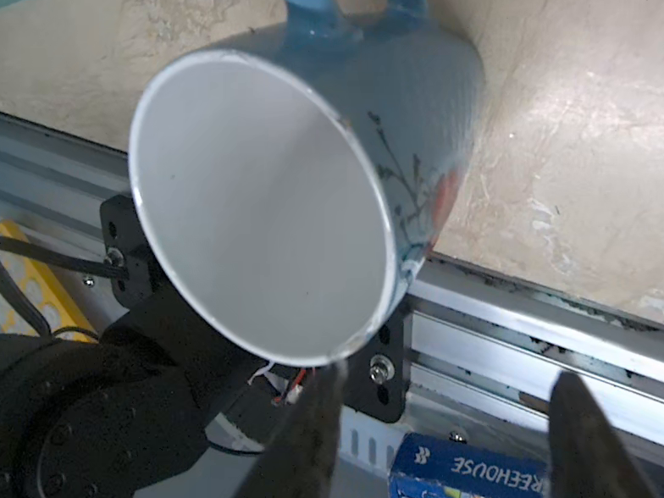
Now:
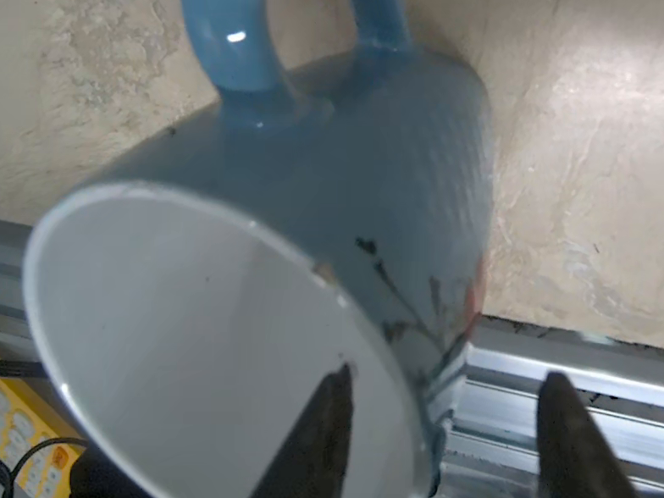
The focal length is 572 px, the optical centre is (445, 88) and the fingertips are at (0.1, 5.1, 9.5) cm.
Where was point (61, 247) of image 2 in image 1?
[168, 95]
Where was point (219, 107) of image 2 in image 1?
[285, 20]
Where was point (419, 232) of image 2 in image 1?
[412, 125]
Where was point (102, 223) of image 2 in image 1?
[202, 79]
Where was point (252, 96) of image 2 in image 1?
[312, 13]
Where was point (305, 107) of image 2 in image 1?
[345, 28]
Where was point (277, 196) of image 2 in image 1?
[324, 79]
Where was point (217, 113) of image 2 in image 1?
[283, 23]
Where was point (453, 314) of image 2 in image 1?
[427, 187]
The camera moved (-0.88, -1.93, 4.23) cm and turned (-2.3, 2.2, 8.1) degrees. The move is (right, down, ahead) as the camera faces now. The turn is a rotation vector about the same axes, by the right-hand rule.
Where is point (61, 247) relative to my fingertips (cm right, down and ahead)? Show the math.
In image 1: (168, 95)
Lens distortion: small, but non-square pixels can throw off triangulation
Depth ≈ 10.2 cm
Right of the camera = (x - centre x) * depth / focal length = (61 - 445) * 10.2 / 572 = -6.8 cm
Down from the camera = (y - centre y) * depth / focal length = (247 - 88) * 10.2 / 572 = 2.8 cm
Offset = (right, down, depth) - fingertips = (-6.8, 2.8, 10.2) - (0.1, 5.1, 9.5) = (-6.9, -2.3, 0.7) cm
If I closed now, would that point be between the fingertips? no
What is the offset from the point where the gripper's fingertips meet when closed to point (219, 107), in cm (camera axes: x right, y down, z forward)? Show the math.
In image 1: (285, 20)
Lens distortion: small, but non-square pixels can throw off triangulation
Depth ≈ 10.3 cm
Right of the camera = (x - centre x) * depth / focal length = (219 - 445) * 10.3 / 572 = -4.1 cm
Down from the camera = (y - centre y) * depth / focal length = (107 - 88) * 10.3 / 572 = 0.3 cm
Offset = (right, down, depth) - fingertips = (-4.1, 0.3, 10.3) - (0.1, 5.1, 9.5) = (-4.2, -4.8, 0.8) cm
If I closed now, would that point be between the fingertips? no
